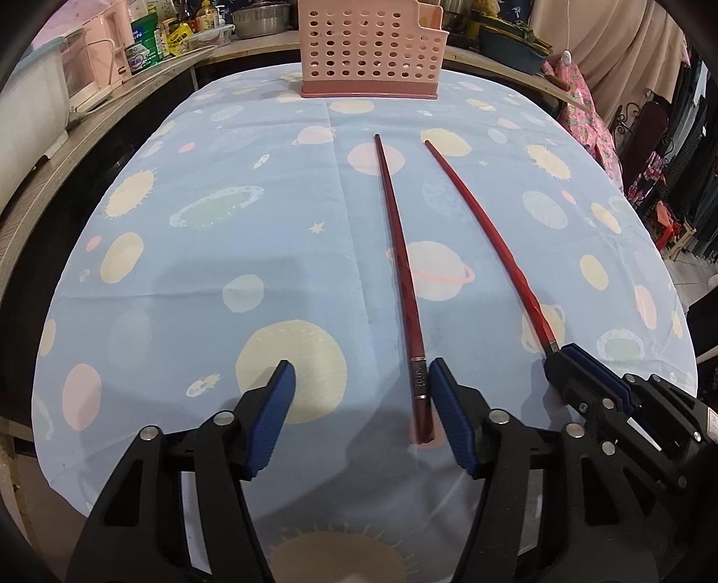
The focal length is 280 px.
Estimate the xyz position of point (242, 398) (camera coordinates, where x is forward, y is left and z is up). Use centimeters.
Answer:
(8.5, 4.1, -3.8)

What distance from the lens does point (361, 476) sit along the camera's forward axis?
101mm

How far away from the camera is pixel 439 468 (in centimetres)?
10.3

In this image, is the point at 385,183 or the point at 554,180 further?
the point at 554,180

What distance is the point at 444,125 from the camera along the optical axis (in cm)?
25.2

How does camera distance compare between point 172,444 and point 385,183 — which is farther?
point 385,183

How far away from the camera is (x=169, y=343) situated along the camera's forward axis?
4.89 inches

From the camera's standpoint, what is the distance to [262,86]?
31.5cm

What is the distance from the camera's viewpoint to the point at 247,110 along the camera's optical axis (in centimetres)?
26.3

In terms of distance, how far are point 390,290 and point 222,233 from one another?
114 mm

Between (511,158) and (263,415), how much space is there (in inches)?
11.93

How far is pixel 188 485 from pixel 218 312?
9.4 centimetres

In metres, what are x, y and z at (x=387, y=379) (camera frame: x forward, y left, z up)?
(0.124, -0.013, -0.041)

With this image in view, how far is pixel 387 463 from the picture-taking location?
104 mm

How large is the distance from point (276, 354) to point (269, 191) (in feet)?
0.394

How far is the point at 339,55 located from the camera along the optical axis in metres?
0.240

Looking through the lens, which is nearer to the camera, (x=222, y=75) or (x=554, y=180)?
(x=554, y=180)
